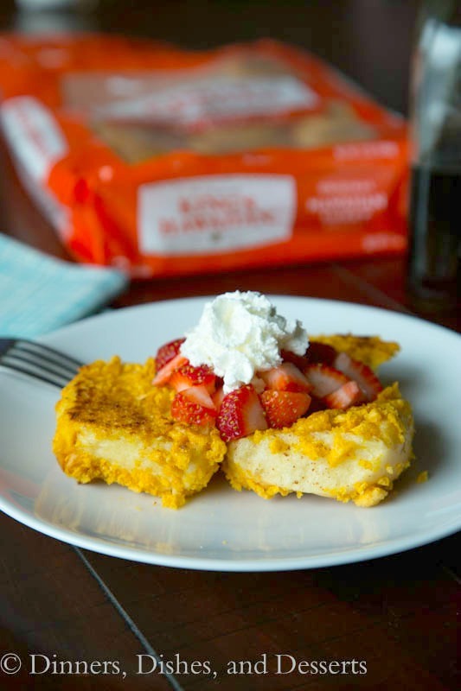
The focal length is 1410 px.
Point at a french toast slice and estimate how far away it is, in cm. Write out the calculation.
Position in the image: (332, 444)
Edge pixels: (235, 489), (408, 404)
Size in the image = √((408 − 235)² + (489 − 404)²) = 193 px
Physical size ≈ 7.2 cm
Depth = focal length × physical size / size in the image = 1410 × 7.2 / 193 = 52.6 cm
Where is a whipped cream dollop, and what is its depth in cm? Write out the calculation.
Position in the image: (242, 337)
Edge pixels: (181, 346), (304, 329)
Size in the image = √((304 − 181)² + (346 − 329)²) = 124 px
Physical size ≈ 4.9 cm
Depth = focal length × physical size / size in the image = 1410 × 4.9 / 124 = 55.7 cm
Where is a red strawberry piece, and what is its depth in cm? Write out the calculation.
Position in the image: (240, 414)
Edge pixels: (226, 440), (253, 389)
Size in the image = √((253 − 226)² + (440 − 389)²) = 58 px
Physical size ≈ 2.2 cm
Depth = focal length × physical size / size in the image = 1410 × 2.2 / 58 = 53.5 cm
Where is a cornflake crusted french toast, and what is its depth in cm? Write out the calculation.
Position in the image: (240, 413)
Edge pixels: (59, 415), (409, 408)
Size in the image = √((409 − 59)² + (415 − 408)²) = 350 px
Physical size ≈ 13.5 cm
Depth = focal length × physical size / size in the image = 1410 × 13.5 / 350 = 54.4 cm
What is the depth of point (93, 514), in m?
0.521
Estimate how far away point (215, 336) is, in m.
0.557
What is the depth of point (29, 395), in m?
0.601
